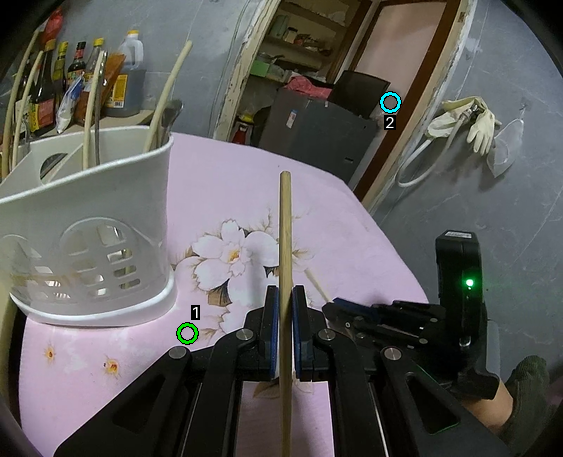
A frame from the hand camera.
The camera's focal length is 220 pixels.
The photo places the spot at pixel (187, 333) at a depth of 14.4 cm.
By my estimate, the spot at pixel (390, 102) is 93.0 cm from the camera.
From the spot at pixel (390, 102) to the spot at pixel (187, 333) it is 133.1 cm.
